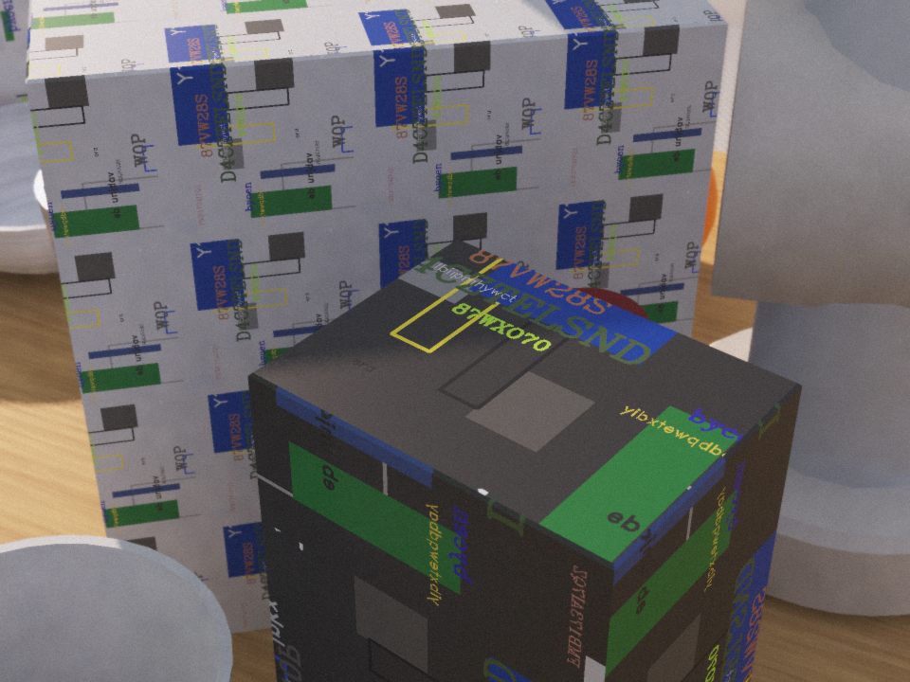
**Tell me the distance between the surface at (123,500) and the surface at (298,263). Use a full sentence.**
The surface at (123,500) and the surface at (298,263) sit about 9.3 cm from each other.

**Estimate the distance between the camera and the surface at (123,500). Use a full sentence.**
From the viewpoint of this photo, the surface at (123,500) is 43.3 cm away.

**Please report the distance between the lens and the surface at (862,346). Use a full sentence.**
The camera's distance to the surface at (862,346) comes out to 45.1 cm.

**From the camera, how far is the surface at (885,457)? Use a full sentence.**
The z-distance from the camera to the surface at (885,457) is 47.4 cm.

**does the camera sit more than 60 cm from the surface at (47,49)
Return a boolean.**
False

